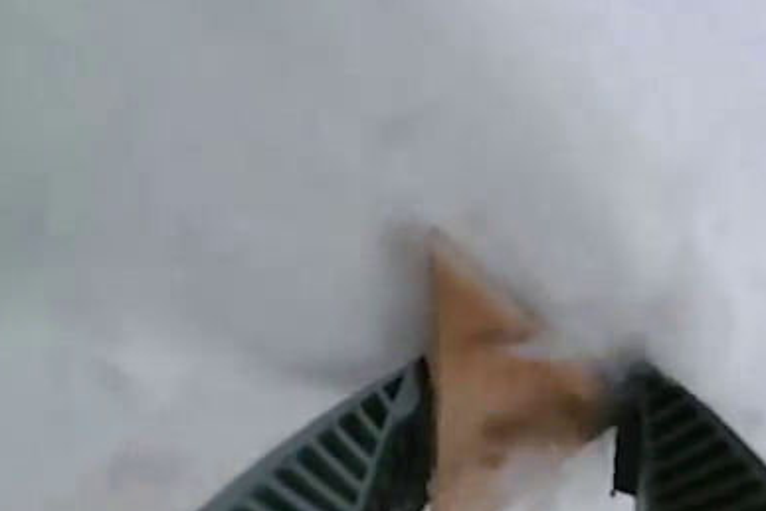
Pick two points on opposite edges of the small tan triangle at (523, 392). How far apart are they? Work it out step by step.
Actual size ≈ 2.3 cm
Endpoints: (435, 395), (609, 390)
Size in the image = √((609 - 435)² + (395 - 390)²) = 174 px
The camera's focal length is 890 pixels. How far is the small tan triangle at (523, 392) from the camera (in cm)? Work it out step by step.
Distance from the camera = focal length × actual size / size in the image = 890 × 2.3 / 174 = 11.8 cm
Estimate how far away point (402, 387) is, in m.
0.112
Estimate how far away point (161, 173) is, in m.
0.105
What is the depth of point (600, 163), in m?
0.104
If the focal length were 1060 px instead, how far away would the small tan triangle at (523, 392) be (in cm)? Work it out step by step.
Distance from the camera = focal length × actual size / size in the image = 1060 × 2.3 / 174 = 14.0 cm
